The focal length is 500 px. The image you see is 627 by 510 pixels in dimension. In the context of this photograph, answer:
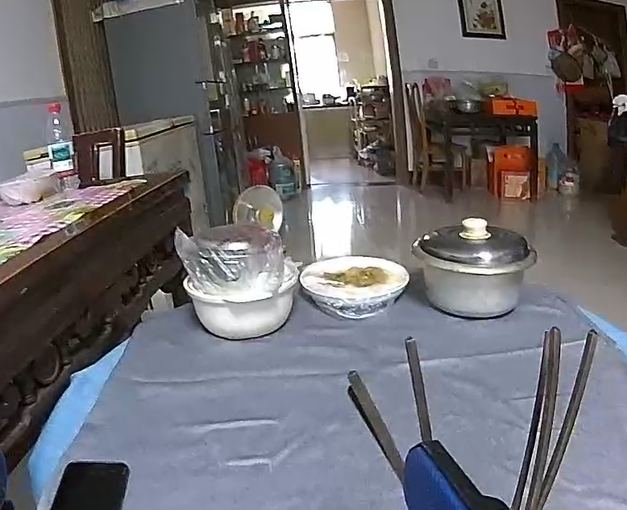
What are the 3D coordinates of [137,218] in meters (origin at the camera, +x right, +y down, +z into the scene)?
(-0.331, -0.073, 0.898)

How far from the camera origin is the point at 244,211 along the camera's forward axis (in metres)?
2.896

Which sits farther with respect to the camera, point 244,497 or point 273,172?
point 273,172

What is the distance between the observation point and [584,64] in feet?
14.739

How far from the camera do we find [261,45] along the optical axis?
4708 millimetres

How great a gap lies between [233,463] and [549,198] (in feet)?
14.735

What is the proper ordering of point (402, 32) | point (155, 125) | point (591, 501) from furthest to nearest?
point (402, 32)
point (155, 125)
point (591, 501)

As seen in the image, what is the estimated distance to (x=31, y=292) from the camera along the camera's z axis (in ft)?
1.799

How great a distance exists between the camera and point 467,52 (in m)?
4.572

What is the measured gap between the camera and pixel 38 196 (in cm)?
100.3

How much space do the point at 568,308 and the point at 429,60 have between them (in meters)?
4.399

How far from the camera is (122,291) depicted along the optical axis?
0.831 m

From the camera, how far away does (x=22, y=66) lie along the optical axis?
2023 millimetres

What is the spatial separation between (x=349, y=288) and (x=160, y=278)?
42.1 centimetres

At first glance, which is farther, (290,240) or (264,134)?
(264,134)

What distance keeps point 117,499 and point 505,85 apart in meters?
5.159

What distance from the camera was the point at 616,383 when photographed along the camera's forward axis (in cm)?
57.9

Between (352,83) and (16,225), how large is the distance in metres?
4.710

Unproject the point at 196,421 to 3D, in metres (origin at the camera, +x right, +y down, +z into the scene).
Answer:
(-0.137, 0.200, 0.558)

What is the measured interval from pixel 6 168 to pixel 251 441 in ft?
6.440

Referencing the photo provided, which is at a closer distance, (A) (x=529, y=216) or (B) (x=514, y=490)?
(B) (x=514, y=490)

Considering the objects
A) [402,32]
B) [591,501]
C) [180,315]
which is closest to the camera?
[591,501]

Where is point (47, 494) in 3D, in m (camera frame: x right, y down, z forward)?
(-0.269, 0.249, 0.416)
